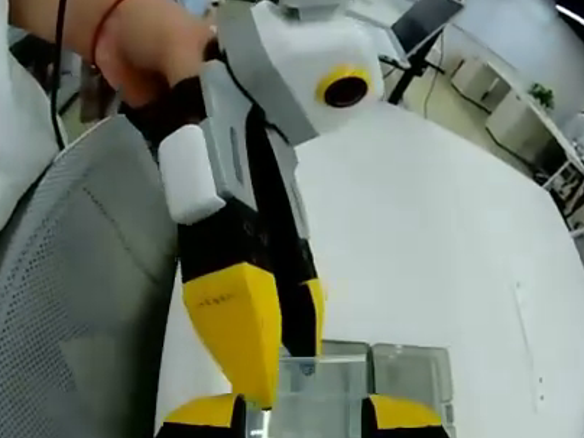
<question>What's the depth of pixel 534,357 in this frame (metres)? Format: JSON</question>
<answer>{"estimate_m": 0.379}</answer>
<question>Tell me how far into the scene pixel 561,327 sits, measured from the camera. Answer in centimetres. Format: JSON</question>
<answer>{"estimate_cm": 45.7}</answer>
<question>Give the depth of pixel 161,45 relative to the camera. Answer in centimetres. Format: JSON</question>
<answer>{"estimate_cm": 12.3}</answer>
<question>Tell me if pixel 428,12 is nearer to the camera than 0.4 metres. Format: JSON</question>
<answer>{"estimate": false}</answer>
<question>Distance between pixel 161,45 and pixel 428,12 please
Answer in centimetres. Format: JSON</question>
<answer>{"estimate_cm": 86.5}</answer>
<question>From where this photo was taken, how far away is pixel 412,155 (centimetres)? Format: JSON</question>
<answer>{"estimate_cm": 60.0}</answer>
